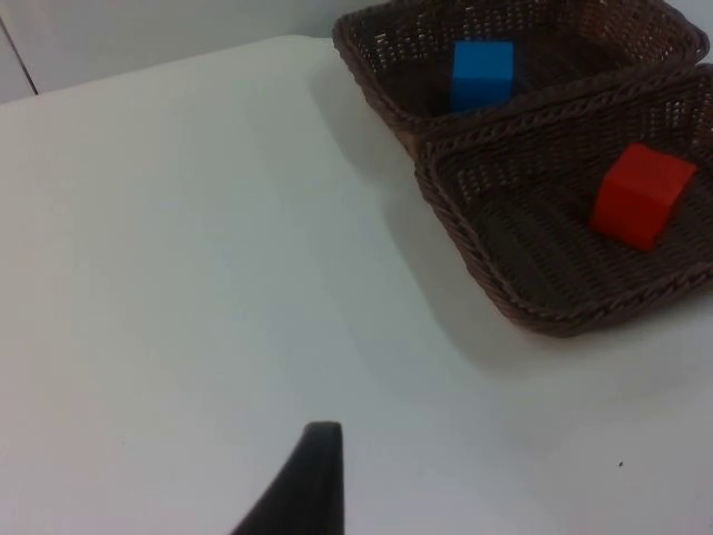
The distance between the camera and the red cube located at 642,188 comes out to 47.7 centimetres.
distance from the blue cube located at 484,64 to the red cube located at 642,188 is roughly 17.8 centimetres
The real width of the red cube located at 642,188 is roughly 5.0 centimetres.
